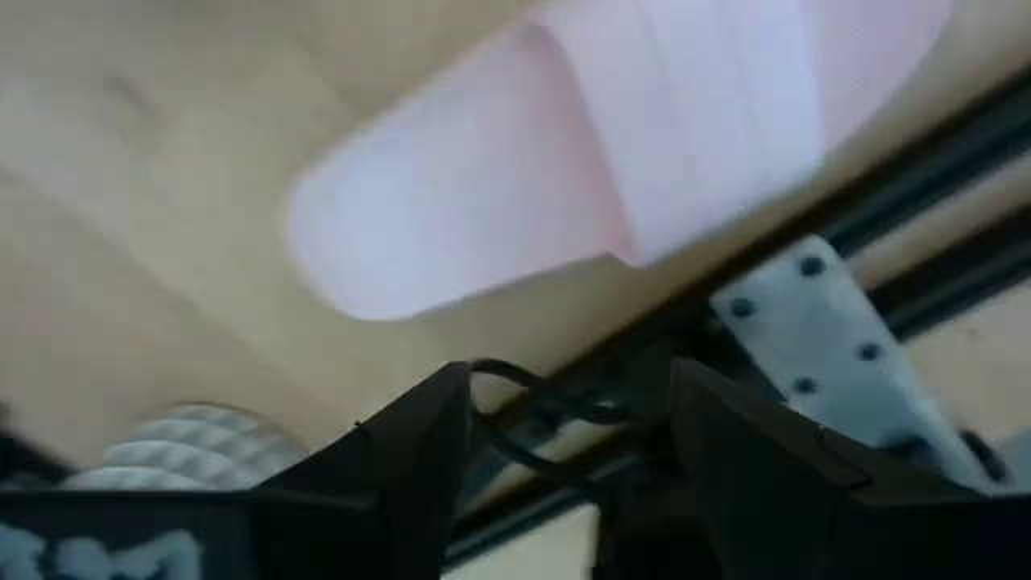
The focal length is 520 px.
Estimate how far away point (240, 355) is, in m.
0.288
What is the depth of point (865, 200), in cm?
20.4
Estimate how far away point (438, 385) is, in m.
0.091
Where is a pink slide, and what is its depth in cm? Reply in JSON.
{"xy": [641, 113], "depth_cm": 15.9}
